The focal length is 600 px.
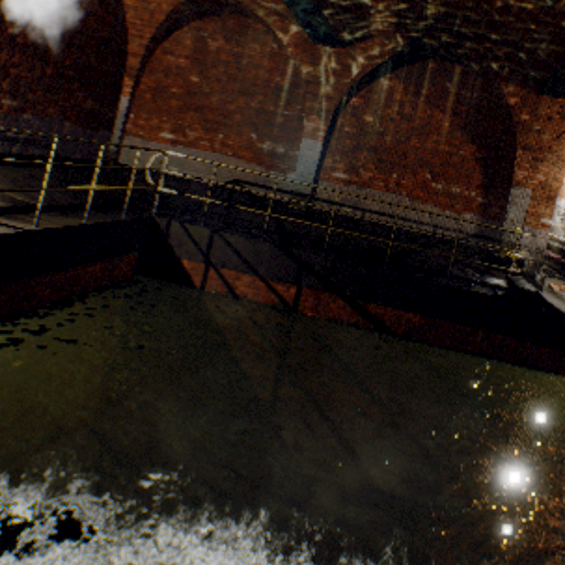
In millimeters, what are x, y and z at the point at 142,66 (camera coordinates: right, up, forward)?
(-3259, 5164, 14375)

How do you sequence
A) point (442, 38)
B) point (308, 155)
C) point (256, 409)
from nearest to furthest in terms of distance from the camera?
point (442, 38) < point (256, 409) < point (308, 155)

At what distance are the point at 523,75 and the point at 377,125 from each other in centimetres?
362

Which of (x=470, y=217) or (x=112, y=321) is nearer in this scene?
(x=112, y=321)

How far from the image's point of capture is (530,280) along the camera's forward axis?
13125mm

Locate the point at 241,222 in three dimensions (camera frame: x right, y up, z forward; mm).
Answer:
(-828, 1360, 13375)

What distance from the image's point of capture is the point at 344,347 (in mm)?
12235

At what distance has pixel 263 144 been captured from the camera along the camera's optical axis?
1421 cm

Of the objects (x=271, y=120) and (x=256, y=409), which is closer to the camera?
(x=256, y=409)

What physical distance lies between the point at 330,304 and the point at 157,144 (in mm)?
6024

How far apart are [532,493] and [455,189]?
647 centimetres

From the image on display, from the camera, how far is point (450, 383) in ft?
39.0

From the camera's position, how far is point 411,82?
43.3 ft

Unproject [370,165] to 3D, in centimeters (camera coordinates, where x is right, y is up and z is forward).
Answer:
(205, 277, 1372)

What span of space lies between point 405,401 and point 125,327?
18.9ft

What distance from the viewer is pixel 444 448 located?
12105 millimetres

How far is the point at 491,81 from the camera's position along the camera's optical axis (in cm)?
1212

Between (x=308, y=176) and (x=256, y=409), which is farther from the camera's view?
(x=308, y=176)

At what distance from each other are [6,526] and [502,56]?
11.3 meters

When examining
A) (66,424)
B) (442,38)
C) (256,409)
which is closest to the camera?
(442,38)

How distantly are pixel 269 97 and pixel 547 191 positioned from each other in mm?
6917

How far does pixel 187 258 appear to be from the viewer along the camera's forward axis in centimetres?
1258

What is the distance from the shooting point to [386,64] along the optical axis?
521 inches
